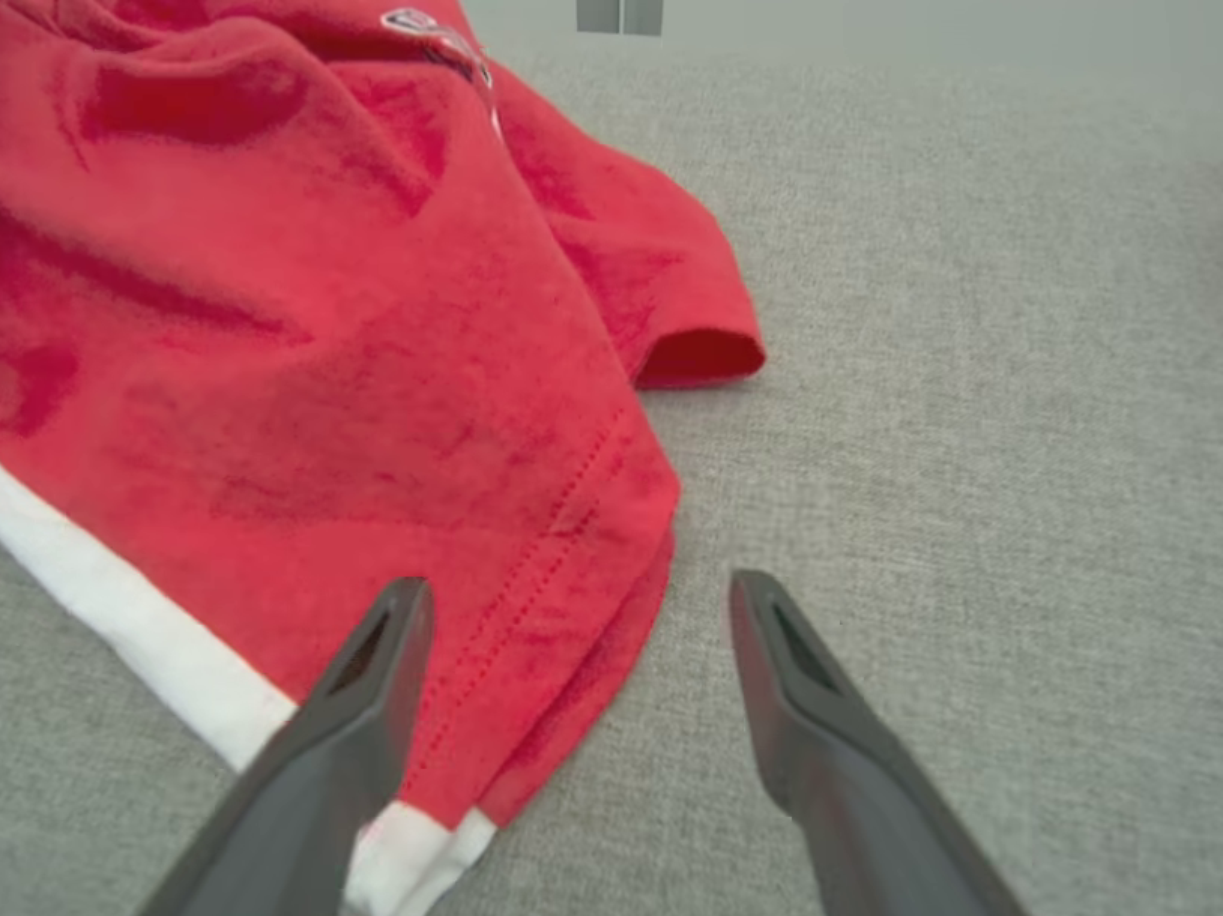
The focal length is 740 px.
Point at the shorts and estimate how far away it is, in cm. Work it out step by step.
Pixel: (266, 302)
Endpoints: (3, 544), (495, 61)
Size in the image = √((495 - 3)² + (544 - 61)²) = 689 px
Physical size ≈ 14.4 cm
Depth = focal length × physical size / size in the image = 740 × 14.4 / 689 = 15.5 cm
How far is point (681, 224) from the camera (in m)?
0.182
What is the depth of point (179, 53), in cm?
16.3
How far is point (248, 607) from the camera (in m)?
0.138
